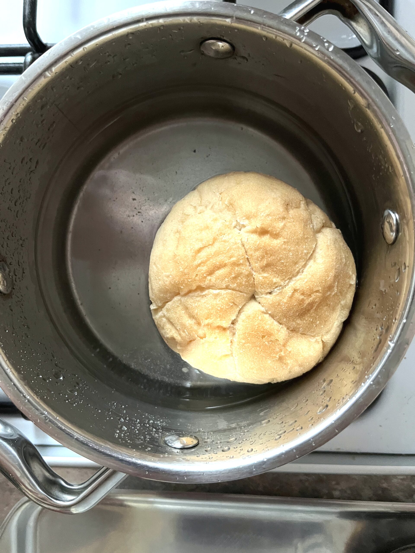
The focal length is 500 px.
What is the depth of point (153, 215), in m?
0.292
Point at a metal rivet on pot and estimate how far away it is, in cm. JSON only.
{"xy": [181, 441], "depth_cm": 23.2}
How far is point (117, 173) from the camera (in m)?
0.293
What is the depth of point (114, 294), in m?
0.294
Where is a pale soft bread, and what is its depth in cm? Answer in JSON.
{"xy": [250, 278], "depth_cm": 24.3}
